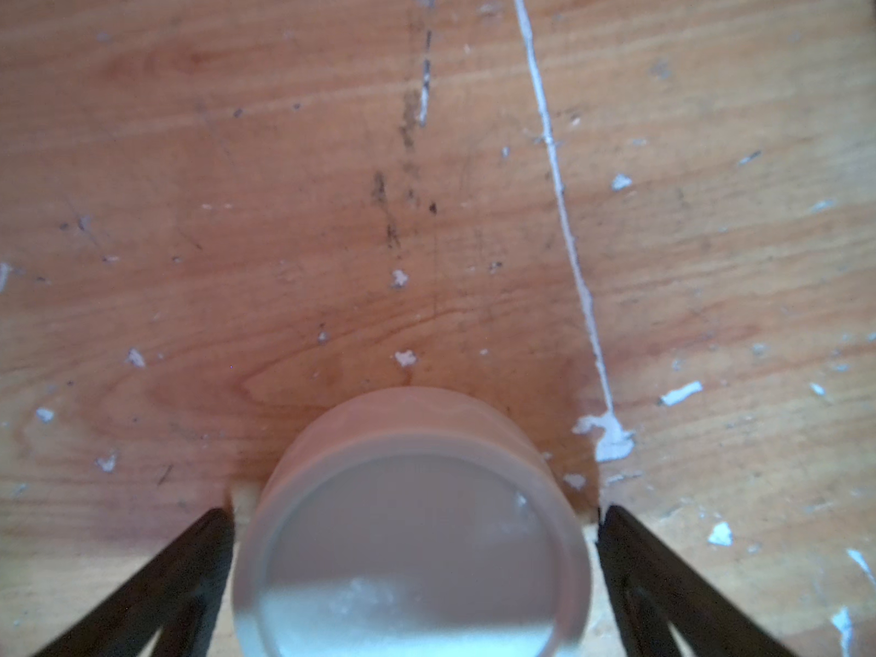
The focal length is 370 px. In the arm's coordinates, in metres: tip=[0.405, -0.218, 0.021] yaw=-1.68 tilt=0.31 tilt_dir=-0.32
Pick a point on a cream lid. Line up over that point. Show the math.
Cream lid: pixel (411, 546)
Going straight down, the gripper lands at: (411, 526)
Gap right in the picture ≈ -0.001 m
Gap up in the picture ≈ 0.008 m (measured parallel to the ground, though from here the point appears below the landing spot)
Picture right, in the arm's axes = (cos(yaw), sin(yaw)) = (cos(-1.68), sin(-1.68)) = (-0.109, -0.994)
Picture up, in the arm's axes = (-sin(yaw), cos(yaw)) = (0.994, -0.109)
Move = gap right * picture right + gap up * picture up = -0.001 * (-0.109, -0.994) + 0.008 * (0.994, -0.109) = (0.008, 0.000) m
Target = tip + move = (0.405, -0.218) + (0.008, 0.000) = (0.413, -0.218) m
Distance to move = sqrt(0.008^2 + 0.000^2) = 0.008 m
Lined up before the move (within 0.02 m)? 0.008 < 0.02, so yes
